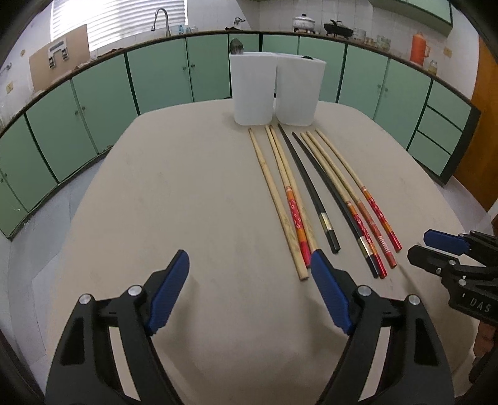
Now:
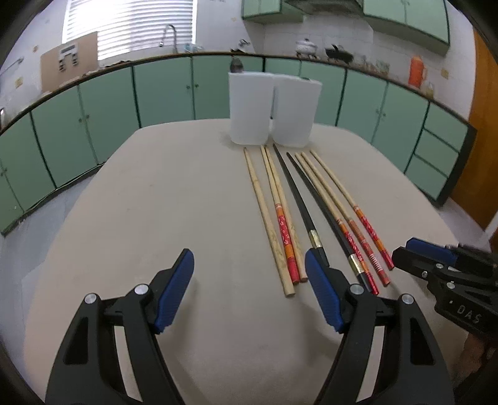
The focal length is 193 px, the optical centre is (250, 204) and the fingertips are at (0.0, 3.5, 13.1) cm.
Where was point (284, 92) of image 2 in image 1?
[288, 71]
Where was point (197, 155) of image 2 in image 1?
[202, 139]
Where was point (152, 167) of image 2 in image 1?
[157, 156]
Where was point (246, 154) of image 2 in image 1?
[252, 135]
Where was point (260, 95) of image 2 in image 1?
[263, 75]
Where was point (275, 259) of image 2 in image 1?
[289, 243]
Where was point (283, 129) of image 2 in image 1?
[287, 108]
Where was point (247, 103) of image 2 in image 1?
[251, 84]
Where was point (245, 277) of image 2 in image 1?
[260, 263]
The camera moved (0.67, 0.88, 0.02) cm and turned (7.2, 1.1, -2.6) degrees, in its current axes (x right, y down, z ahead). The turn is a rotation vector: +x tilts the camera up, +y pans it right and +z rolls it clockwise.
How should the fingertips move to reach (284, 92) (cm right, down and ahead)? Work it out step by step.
Match in image 1: (288, 71)
Lens distortion: too large to triangulate
Depth by eye ≈ 25.5 cm
Right of the camera ≈ 5.3 cm
Down from the camera ≈ -17.2 cm
From the fingertips = (right, down, depth) − fingertips = (5.3, -17.2, 25.5) − (0.0, 3.5, 13.1) = (5.3, -20.7, 12.4) cm
Between the fingers? no
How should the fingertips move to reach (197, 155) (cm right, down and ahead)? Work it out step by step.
Match in image 1: (202, 139)
Lens distortion: small
Without the rotation = (202, 139) rotated by (-7.2, -1.1, 2.6) degrees = (202, 163)
Shift in y = 163 − 155 = 8 px, too small to triangulate
Depth by eye ≈ 28.2 cm
Right of the camera ≈ -8.2 cm
Down from the camera ≈ -7.6 cm
From the fingertips = (right, down, depth) − fingertips = (-8.2, -7.6, 28.2) − (0.0, 3.5, 13.1) = (-8.2, -11.1, 15.1) cm
Between the fingers? no
